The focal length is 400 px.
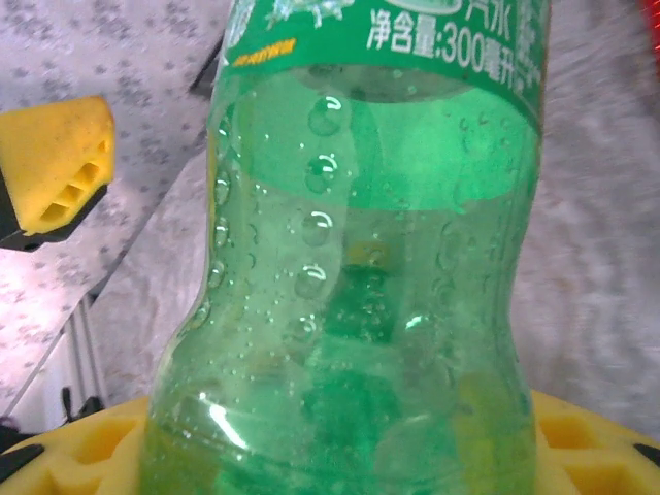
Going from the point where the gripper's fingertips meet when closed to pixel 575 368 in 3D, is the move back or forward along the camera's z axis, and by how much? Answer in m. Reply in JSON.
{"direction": "forward", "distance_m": 0.107}

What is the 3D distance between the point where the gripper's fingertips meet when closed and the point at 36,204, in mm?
157

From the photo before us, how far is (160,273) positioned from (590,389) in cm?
46.7

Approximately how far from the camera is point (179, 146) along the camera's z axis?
61.8 cm

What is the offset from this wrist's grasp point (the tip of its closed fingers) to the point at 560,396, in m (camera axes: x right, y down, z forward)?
(0.114, 0.039, 0.106)

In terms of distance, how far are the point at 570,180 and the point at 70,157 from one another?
26.0 cm

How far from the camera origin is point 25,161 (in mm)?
172

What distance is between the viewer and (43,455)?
0.061 m

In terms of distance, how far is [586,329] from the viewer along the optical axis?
0.203 m

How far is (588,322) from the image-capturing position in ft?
0.669

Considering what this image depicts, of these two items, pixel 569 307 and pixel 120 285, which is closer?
pixel 569 307

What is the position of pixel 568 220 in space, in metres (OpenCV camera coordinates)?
(0.135, -0.016, 0.228)

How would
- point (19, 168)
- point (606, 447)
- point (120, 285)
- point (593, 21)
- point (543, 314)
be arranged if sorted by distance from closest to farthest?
point (606, 447) < point (19, 168) < point (543, 314) < point (593, 21) < point (120, 285)

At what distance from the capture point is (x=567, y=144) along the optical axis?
245mm

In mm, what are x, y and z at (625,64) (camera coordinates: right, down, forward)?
(178, -111, 241)

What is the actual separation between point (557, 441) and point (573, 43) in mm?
292

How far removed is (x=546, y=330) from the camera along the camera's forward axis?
0.215 meters

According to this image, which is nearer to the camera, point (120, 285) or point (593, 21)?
point (593, 21)

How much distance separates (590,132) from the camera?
23.9cm

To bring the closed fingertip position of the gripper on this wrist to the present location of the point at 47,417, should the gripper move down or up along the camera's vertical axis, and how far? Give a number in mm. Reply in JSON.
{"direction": "down", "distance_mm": 201}

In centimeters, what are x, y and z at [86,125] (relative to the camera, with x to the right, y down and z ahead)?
(-10.5, -5.2, 17.0)

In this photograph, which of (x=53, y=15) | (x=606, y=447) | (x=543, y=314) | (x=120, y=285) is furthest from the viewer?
(x=120, y=285)

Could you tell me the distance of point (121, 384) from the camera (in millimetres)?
468

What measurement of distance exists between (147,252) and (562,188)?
50.7cm

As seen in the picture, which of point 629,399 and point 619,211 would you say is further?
point 619,211

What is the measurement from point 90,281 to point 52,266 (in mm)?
58

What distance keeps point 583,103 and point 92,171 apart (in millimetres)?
279
